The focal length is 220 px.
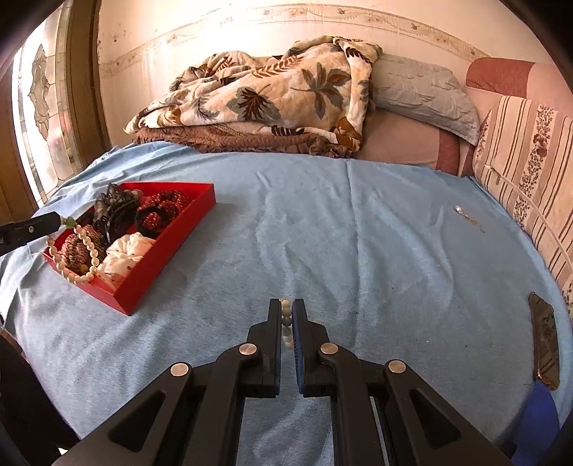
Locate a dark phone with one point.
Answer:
(544, 341)

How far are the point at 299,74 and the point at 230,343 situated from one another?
0.59 metres

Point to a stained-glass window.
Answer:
(43,108)

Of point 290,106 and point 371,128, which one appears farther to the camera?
point 371,128

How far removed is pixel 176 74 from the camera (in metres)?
0.71

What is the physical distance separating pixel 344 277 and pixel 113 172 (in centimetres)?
72.5

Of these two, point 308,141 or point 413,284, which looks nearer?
point 413,284

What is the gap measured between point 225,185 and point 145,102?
3.233 ft

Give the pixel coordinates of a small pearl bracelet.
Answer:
(286,322)

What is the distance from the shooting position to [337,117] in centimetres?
50.4

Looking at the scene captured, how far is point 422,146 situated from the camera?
0.50m

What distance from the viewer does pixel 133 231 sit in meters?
0.29

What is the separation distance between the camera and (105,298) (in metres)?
0.18

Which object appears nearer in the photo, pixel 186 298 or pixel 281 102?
pixel 186 298

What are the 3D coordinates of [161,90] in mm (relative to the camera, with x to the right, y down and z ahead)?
(-607, -788, 767)

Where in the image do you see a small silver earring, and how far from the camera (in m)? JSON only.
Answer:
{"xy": [465, 215], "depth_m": 0.329}

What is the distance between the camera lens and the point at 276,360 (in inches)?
2.95

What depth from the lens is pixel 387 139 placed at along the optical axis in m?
0.52

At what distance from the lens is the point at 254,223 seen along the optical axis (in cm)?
31.1

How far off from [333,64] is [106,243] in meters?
0.64

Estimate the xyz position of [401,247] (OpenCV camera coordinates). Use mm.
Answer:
(162, -1, 269)
